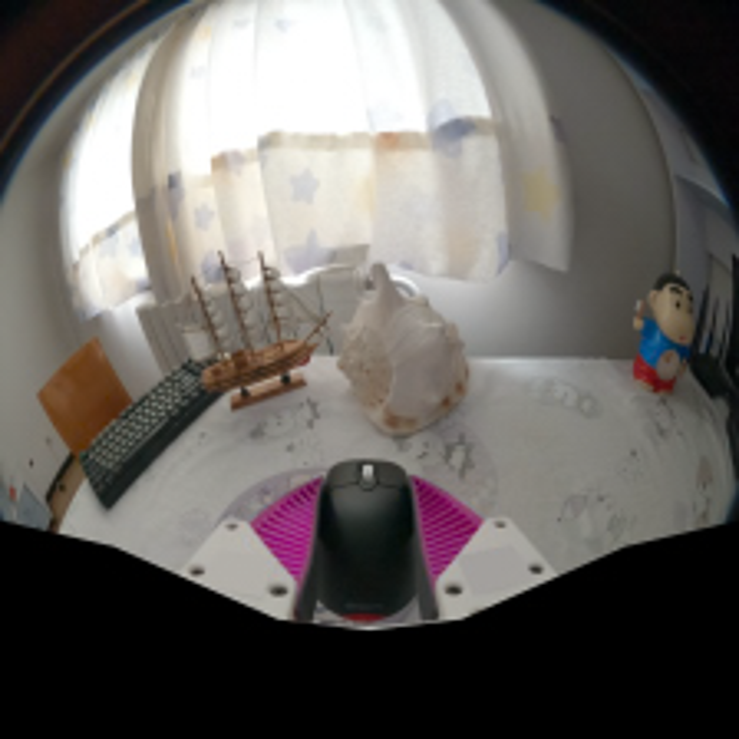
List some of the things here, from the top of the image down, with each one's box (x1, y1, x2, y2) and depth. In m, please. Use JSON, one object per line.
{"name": "wooden model ship", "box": [191, 251, 330, 409], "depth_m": 0.416}
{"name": "large white seashell", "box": [337, 264, 468, 435], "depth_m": 0.336}

